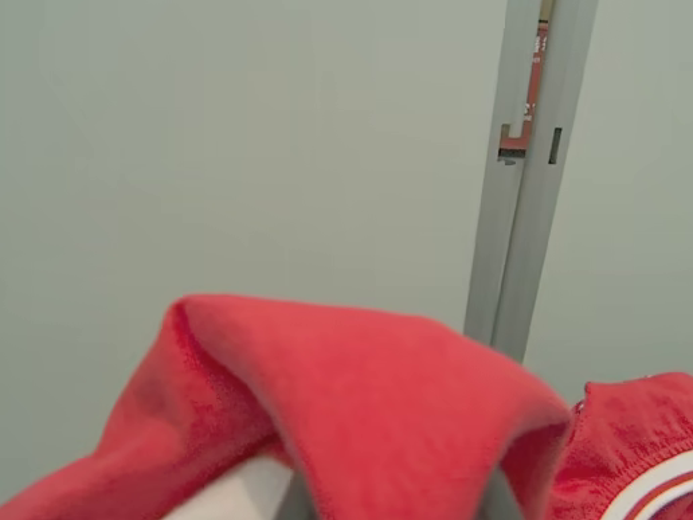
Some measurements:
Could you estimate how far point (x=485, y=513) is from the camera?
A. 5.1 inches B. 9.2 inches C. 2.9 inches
C
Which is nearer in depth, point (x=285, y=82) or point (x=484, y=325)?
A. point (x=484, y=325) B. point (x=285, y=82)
B
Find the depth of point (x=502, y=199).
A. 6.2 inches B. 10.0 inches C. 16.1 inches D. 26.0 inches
D
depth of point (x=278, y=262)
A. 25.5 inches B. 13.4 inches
A
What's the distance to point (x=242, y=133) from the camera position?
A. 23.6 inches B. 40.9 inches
A
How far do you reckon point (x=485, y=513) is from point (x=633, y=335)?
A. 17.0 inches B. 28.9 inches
B
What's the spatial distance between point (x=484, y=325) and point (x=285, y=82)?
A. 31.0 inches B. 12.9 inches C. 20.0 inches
B
